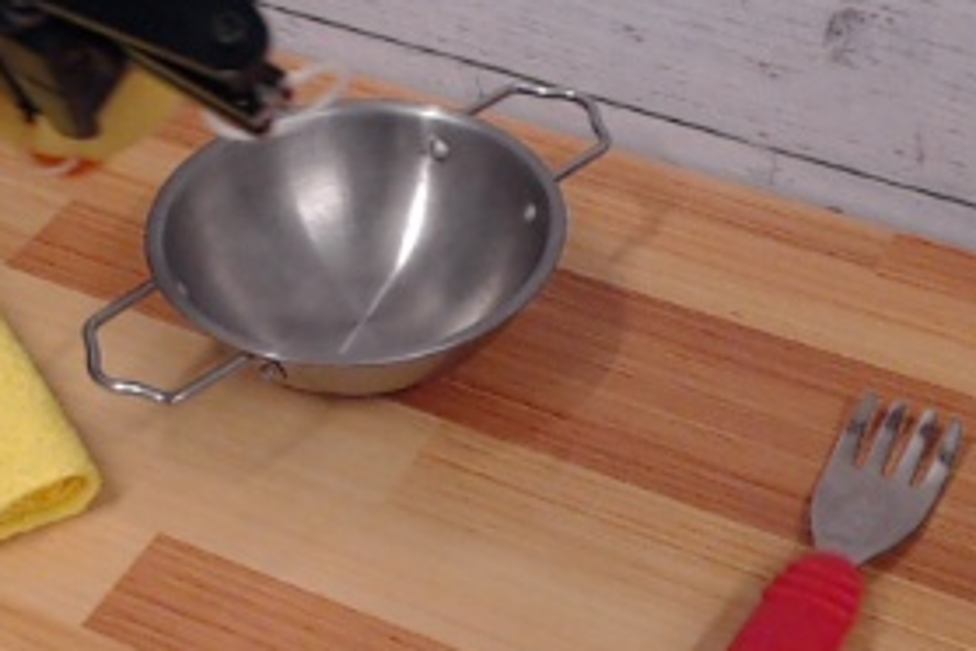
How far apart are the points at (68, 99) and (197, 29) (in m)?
0.05
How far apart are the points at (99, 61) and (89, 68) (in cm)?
0.3
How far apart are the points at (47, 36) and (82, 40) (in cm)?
0.6
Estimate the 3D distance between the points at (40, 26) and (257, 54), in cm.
4.3
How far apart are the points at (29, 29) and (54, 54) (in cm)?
0.6
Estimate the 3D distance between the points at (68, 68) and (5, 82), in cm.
4.5
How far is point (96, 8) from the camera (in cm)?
33.8
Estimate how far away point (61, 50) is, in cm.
35.3
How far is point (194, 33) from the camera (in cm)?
33.6
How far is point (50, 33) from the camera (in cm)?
35.3
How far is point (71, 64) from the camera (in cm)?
35.5
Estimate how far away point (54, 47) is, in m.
0.35
